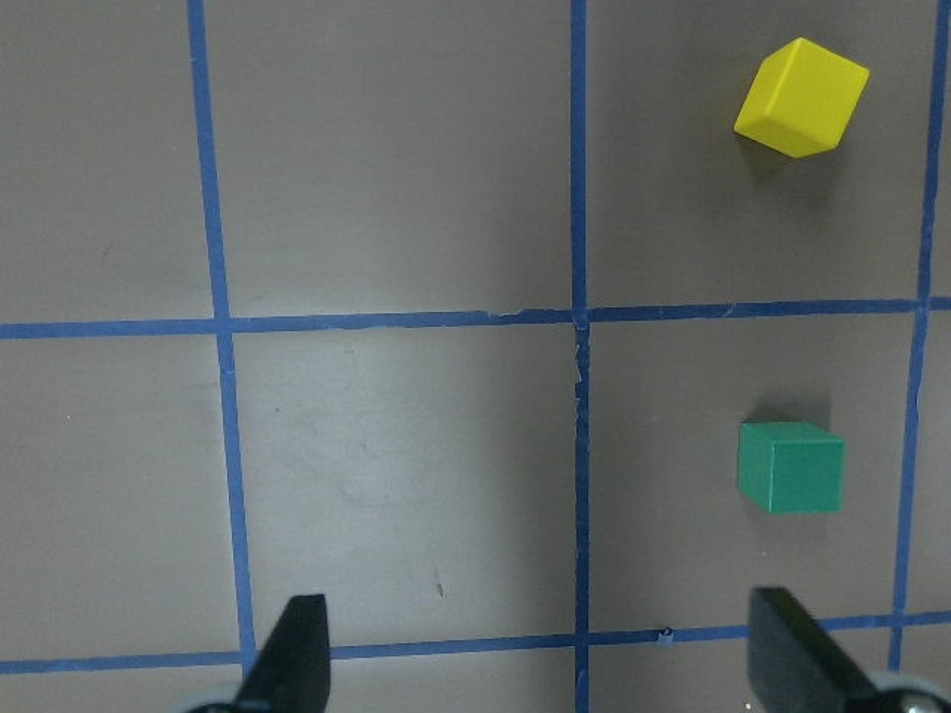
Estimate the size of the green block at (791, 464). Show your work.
Actual size ≈ 6.1 cm
Opposite edges: (791, 422), (791, 511)
Apparent size = 511 − 422 = 89 px
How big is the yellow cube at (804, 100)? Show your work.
Actual size ≈ 6.4 cm
Opposite edges: (755, 78), (848, 121)
Apparent size = √((848 − 755)² + (121 − 78)²) = 102 px
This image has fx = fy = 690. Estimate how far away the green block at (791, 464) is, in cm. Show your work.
Distance = focal length × actual size ÷ apparent size = 690 × 6.1 ÷ 89 = 47.3 cm
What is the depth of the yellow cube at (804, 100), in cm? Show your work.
Distance = focal length × actual size ÷ apparent size = 690 × 6.4 ÷ 102 = 43.3 cm
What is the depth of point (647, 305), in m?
0.474
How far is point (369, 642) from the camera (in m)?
0.501
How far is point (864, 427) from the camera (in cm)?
49.4
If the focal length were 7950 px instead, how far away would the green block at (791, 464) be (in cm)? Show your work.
Distance = focal length × actual size ÷ apparent size = 7950 × 6.1 ÷ 89 = 544.9 cm
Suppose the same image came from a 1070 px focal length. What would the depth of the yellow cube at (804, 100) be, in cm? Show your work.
Distance = focal length × actual size ÷ apparent size = 1070 × 6.4 ÷ 102 = 67.1 cm
